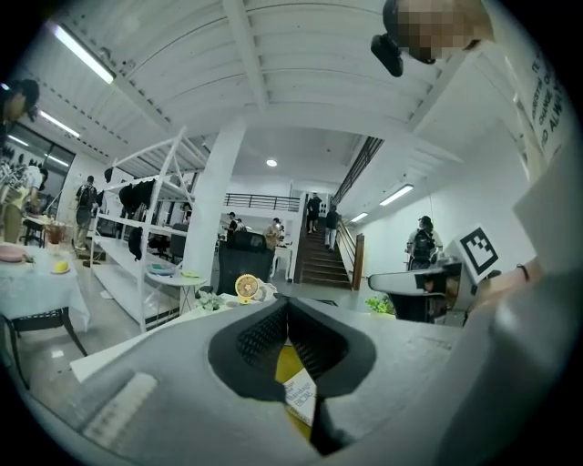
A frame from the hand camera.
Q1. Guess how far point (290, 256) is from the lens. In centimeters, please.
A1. 323.5 centimeters

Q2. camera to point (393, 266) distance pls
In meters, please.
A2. 3.087 meters

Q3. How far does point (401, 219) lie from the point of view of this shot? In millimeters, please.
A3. 3100 millimeters

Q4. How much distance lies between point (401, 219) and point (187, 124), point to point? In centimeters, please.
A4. 519.2 centimeters

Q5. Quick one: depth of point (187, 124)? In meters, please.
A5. 1.668 meters

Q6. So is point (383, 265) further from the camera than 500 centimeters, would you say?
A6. no

